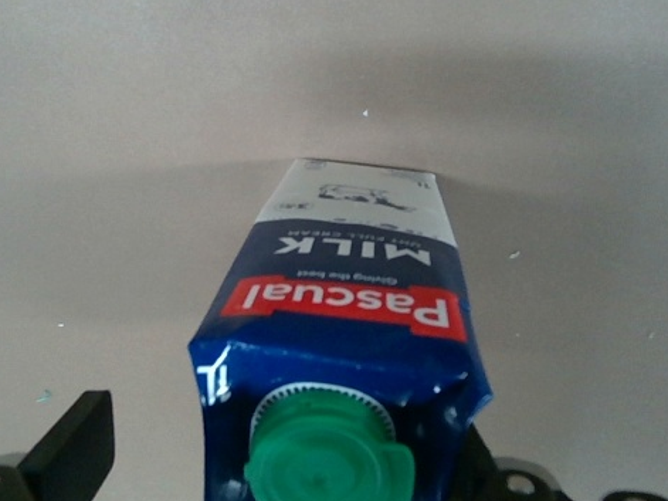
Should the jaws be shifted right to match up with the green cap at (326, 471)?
Yes.
